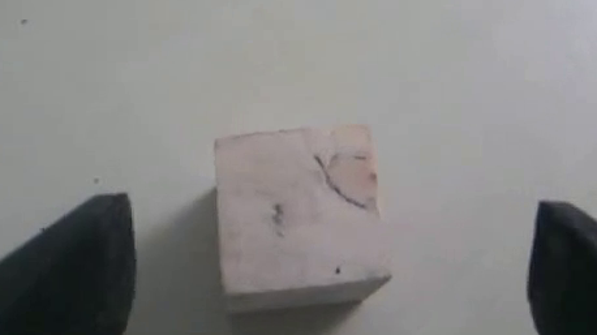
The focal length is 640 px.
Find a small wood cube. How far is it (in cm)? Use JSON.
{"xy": [300, 223], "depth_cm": 14.6}
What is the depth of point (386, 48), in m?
0.228
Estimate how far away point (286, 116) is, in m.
0.211
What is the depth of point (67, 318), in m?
0.093
